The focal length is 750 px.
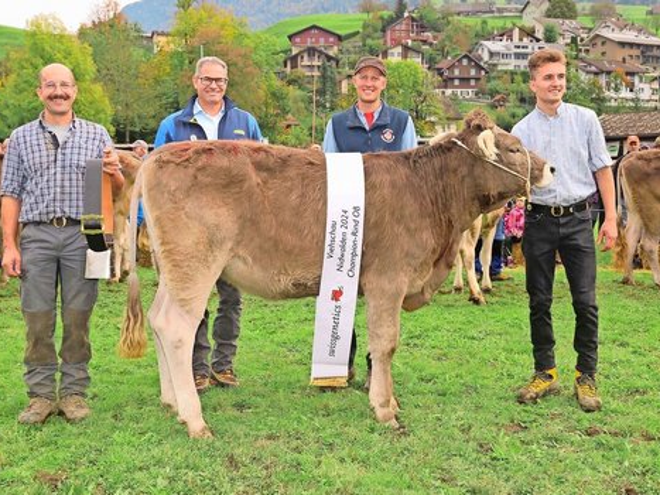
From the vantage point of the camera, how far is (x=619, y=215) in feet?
46.5

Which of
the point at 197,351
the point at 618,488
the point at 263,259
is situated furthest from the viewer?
the point at 197,351

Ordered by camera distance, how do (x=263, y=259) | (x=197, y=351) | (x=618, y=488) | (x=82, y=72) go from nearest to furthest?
(x=618, y=488)
(x=263, y=259)
(x=197, y=351)
(x=82, y=72)

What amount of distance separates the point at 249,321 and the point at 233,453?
4.58 m

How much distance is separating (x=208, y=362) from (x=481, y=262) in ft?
20.6

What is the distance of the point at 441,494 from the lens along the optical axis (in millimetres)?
4498

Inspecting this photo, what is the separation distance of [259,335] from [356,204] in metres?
3.57

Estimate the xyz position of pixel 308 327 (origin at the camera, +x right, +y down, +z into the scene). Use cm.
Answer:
(-26, 98, 927)

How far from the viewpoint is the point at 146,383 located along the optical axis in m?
6.86

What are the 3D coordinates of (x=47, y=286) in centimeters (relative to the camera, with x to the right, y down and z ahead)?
(-217, 30, 579)

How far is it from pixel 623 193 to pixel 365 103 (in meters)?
7.38

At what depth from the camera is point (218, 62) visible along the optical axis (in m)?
6.50

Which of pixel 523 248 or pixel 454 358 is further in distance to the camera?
pixel 454 358

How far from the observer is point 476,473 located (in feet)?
15.8

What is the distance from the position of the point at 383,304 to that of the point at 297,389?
138 centimetres

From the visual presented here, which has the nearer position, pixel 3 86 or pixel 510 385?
pixel 510 385

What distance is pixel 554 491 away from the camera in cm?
456

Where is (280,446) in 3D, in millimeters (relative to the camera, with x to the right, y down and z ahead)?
(-345, 1383, 5259)

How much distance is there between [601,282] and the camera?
12644 millimetres

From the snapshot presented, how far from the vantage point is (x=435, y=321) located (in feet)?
31.1

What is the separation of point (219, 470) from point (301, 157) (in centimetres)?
238

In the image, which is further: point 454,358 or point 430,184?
point 454,358

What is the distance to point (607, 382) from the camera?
6.83m
